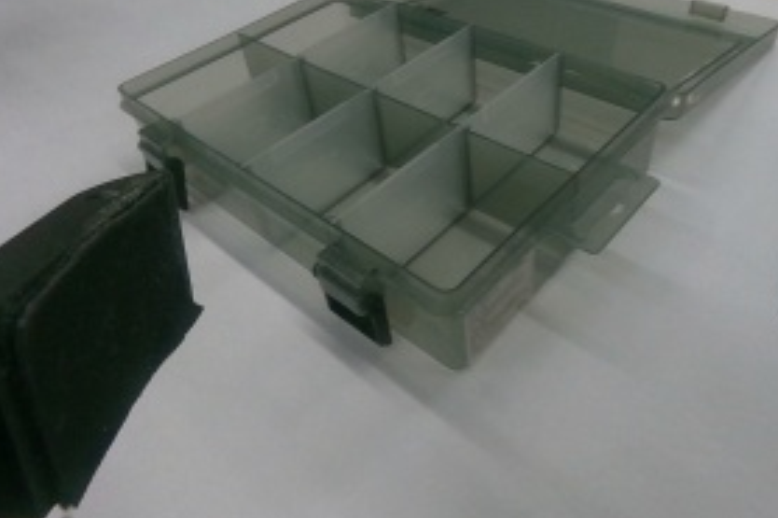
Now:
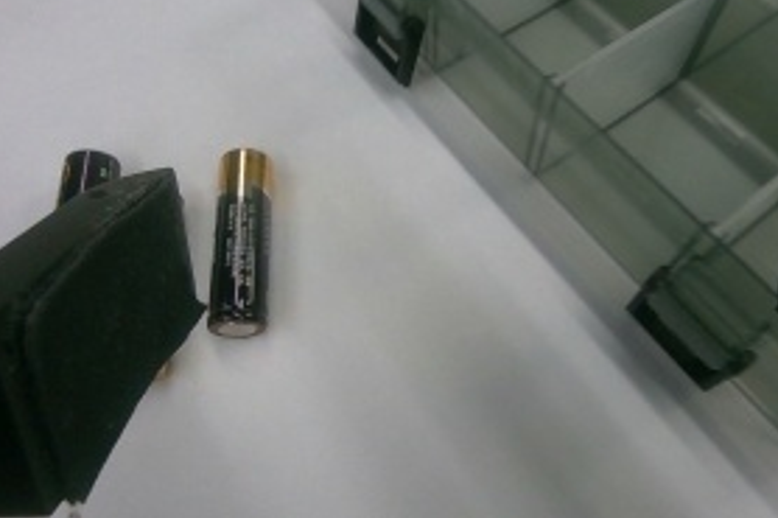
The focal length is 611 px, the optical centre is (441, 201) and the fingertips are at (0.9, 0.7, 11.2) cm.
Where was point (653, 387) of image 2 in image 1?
[355, 359]
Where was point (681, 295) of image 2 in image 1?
[325, 269]
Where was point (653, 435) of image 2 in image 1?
[352, 388]
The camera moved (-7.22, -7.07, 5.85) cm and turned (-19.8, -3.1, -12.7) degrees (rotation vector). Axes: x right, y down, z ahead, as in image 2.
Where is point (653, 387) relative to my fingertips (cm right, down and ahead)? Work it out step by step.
In image 1: (355, 359)
Lens distortion: small
With the camera's turn undone = (355, 359) rotated by (19.8, 3.1, 12.7) degrees = (382, 127)
Shift in x = 382 − 653 = -271 px
Pixels from centre = 382 − 441 = -59 px
Depth = (focal length × move right − pixels from centre × move ahead) / shift = (611 × (-7.22) − (-59) × 5.85) / (-271) = (-4411.42 − (-345.15)) / (-271) = -4066.27 / (-271) = 15.0 cm
Right of the camera = (x − centre x) × depth / focal length = (653 − 441) × 15.0 / 611 = 5.2 cm
Down from the camera = (y − centre y) × depth / focal length = (387 − 201) × 15.0 / 611 = 4.6 cm
From the fingertips = (right, down, depth) − fingertips = (5.2, 4.6, 15.0) − (0.9, 0.7, 11.2) = (4.3, 3.9, 3.8) cm
Between the fingers? no
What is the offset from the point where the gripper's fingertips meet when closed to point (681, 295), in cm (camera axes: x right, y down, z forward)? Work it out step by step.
In image 1: (325, 269)
Lens distortion: small
With the camera's turn undone = (325, 269) rotated by (19.8, 3.1, 12.7) degrees = (368, 32)
Shift in x = 368 − 681 = -313 px
Pixels from centre = 368 − 441 = -73 px
Depth = (focal length × move right − pixels from centre × move ahead) / shift = (611 × (-7.22) − (-73) × 5.85) / (-313) = (-4411.42 − (-427.05)) / (-313) = -3984.37 / (-313) = 12.7 cm
Right of the camera = (x − centre x) × depth / focal length = (681 − 441) × 12.7 / 611 = 5.0 cm
Down from the camera = (y − centre y) × depth / focal length = (295 − 201) × 12.7 / 611 = 2.0 cm
From the fingertips = (right, down, depth) − fingertips = (5.0, 2.0, 12.7) − (0.9, 0.7, 11.2) = (4.1, 1.3, 1.5) cm
Between the fingers? maybe
